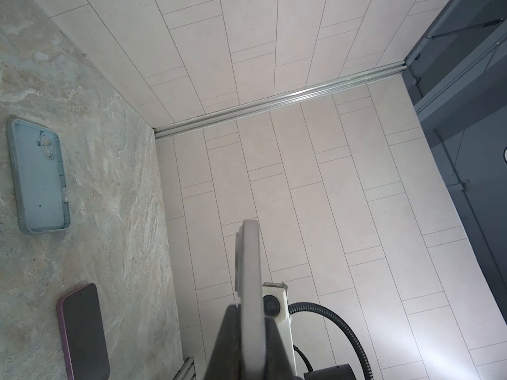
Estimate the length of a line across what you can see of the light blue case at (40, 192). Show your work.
Physical size ≈ 15.2 cm
Edge pixels: (31, 122), (46, 231)
Size in pixels = √((46 − 31)² + (231 − 122)²) = 110 px
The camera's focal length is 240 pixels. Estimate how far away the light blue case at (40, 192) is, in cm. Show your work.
Depth = focal length × physical size ÷ size in pixels = 240 × 15.2 ÷ 110 = 33.2 cm
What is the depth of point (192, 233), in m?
0.83
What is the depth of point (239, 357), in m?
0.07
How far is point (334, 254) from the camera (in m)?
0.76
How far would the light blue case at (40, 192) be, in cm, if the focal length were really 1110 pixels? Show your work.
Depth = focal length × physical size ÷ size in pixels = 1110 × 15.2 ÷ 110 = 153.4 cm
